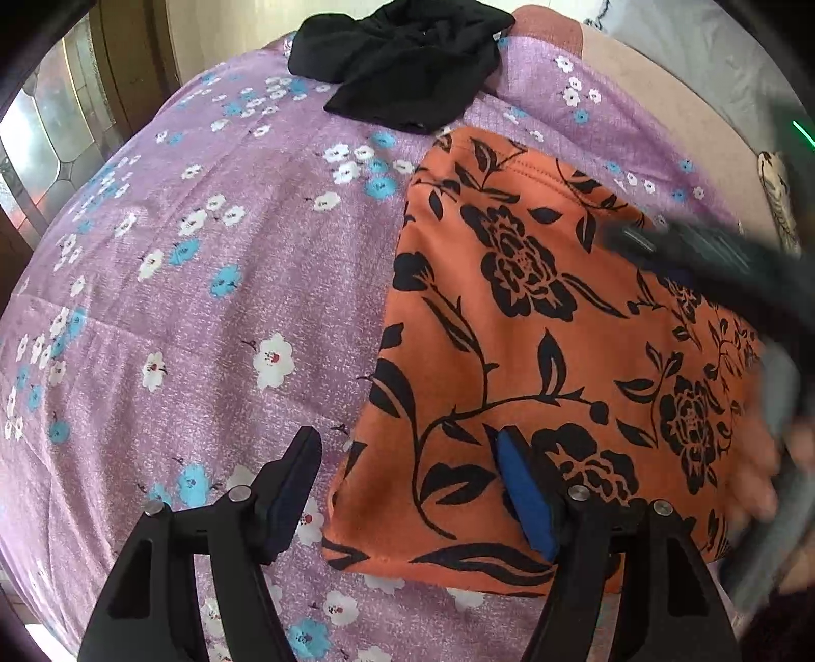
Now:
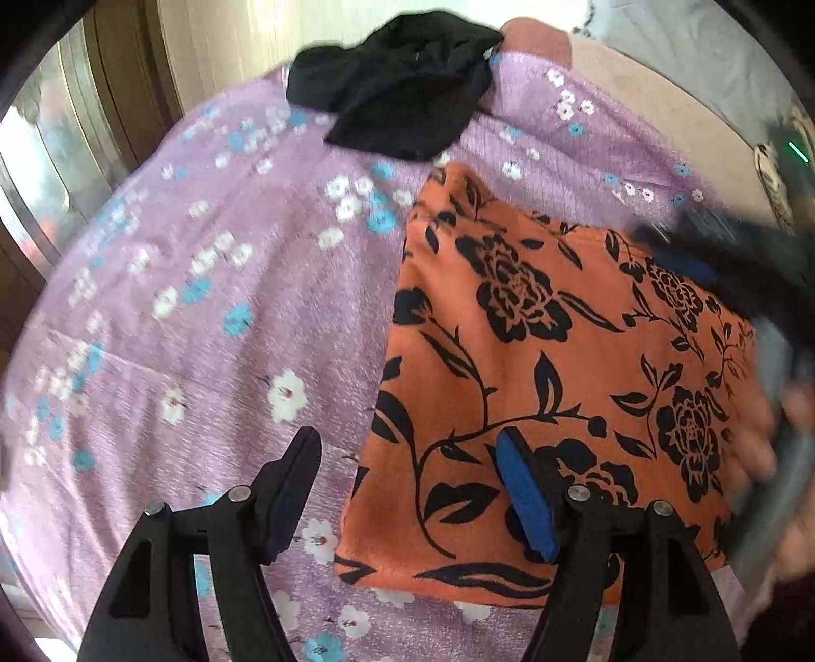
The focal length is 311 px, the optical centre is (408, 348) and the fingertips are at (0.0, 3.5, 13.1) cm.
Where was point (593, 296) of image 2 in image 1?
[597, 280]
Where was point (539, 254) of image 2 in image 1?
[545, 231]
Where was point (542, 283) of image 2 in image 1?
[547, 262]
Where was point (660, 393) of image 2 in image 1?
[664, 381]
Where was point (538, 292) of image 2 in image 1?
[543, 269]
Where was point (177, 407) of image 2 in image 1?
[157, 373]
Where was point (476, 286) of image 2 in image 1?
[480, 256]
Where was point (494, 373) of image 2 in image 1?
[496, 348]
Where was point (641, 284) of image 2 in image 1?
[644, 272]
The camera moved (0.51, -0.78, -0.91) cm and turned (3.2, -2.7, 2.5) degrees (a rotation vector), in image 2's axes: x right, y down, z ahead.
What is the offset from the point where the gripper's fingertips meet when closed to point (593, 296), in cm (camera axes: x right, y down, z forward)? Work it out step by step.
In image 1: (597, 280)
Lens distortion: too large to triangulate
Depth ~ 17.7 cm
Right of the camera ~ 12.2 cm
Down from the camera ~ -3.5 cm
Offset = (right, down, depth) - fingertips = (12.2, -3.5, 17.7) - (0.0, 3.5, 13.1) = (12.2, -7.0, 4.6) cm
Between the fingers? no
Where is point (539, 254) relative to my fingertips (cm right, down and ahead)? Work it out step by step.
In image 1: (545, 231)
Lens distortion: too large to triangulate
Depth ~ 18.9 cm
Right of the camera ~ 8.8 cm
Down from the camera ~ -6.3 cm
Offset = (right, down, depth) - fingertips = (8.8, -6.3, 18.9) - (0.0, 3.5, 13.1) = (8.8, -9.8, 5.8) cm
Between the fingers? no
